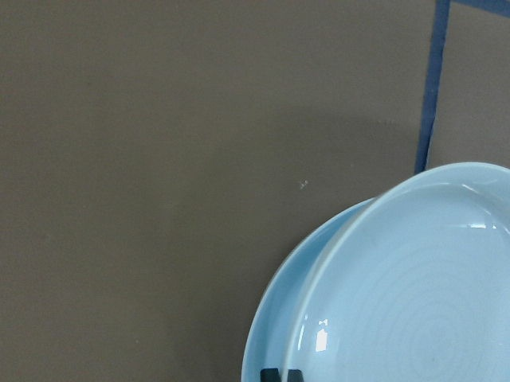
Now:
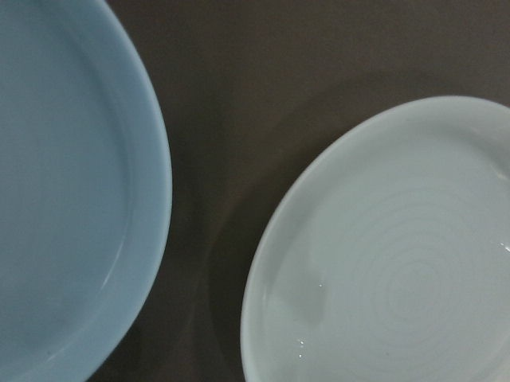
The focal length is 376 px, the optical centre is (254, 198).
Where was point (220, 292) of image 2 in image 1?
out of view
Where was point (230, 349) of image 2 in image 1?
out of view
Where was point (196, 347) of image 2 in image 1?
out of view
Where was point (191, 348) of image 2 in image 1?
out of view
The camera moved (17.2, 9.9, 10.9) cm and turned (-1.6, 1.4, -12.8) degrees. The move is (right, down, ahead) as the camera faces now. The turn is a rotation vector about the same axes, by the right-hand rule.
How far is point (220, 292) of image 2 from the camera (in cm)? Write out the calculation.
Same point in image 1: out of view, so can't triangulate
Depth by eye ≈ 15.5 cm
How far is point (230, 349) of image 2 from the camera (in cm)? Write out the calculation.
Same point in image 1: out of view, so can't triangulate
Depth by eye ≈ 16.0 cm
